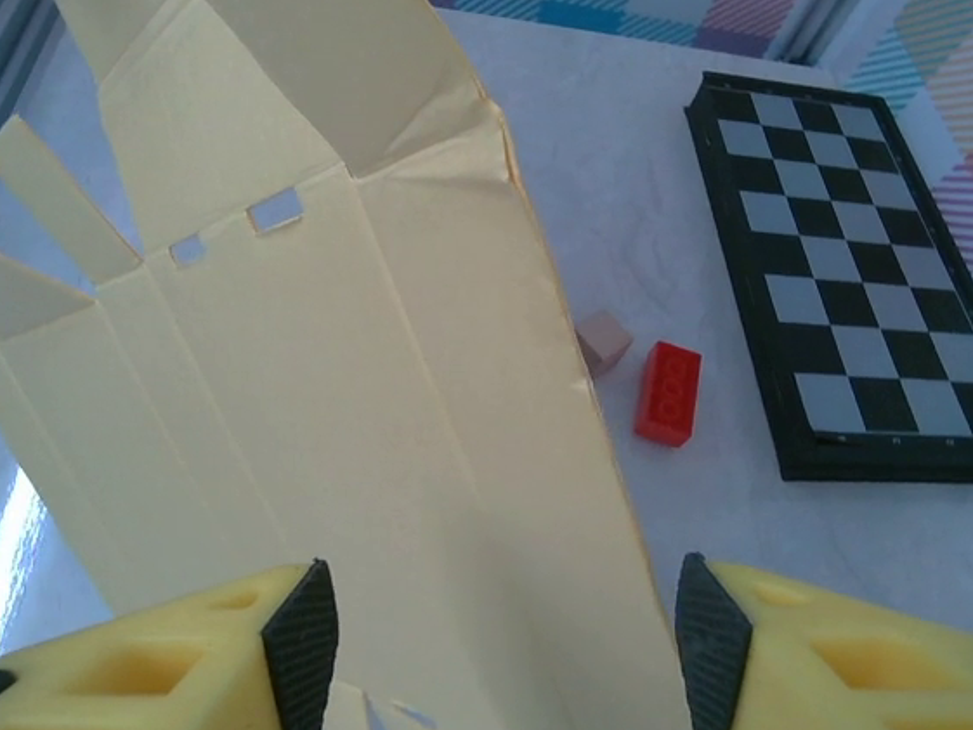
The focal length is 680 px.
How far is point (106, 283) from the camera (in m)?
0.186
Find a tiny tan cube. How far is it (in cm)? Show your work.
Pixel: (602, 338)
Edges: (591, 316), (614, 363)
Span in pixels = sqrt((614 - 591)^2 + (363 - 316)^2) = 52 px
Real span ≈ 3.4 cm
Distance from the camera = focal length * real span / span in pixels = 680 * 3.4 / 52 = 44.5 cm
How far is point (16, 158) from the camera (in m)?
0.182
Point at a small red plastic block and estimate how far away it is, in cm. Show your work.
Pixel: (672, 373)
Edges: (643, 390), (696, 398)
Span in pixels = sqrt((696 - 643)^2 + (398 - 390)^2) = 54 px
Real span ≈ 3.6 cm
Distance from the camera = focal length * real span / span in pixels = 680 * 3.6 / 54 = 45.3 cm
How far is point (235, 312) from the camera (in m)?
0.159
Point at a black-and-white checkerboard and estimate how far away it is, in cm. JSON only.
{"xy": [888, 377], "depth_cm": 45.4}
